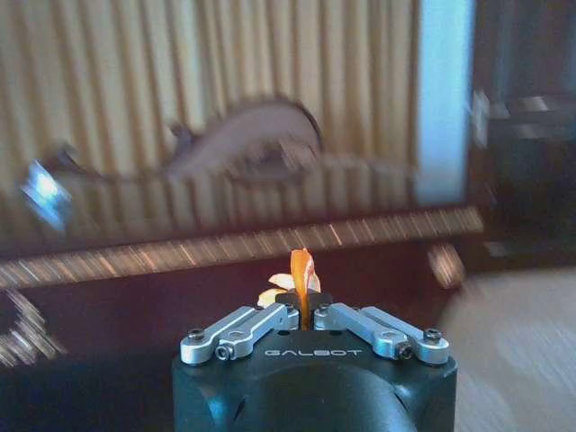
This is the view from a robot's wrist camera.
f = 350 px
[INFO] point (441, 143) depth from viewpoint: 83 in
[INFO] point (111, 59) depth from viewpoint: 86 in
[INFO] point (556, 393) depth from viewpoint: 45 in
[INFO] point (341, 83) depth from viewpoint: 100 in
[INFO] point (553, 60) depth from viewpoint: 68 in
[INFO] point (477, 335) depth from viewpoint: 58 in
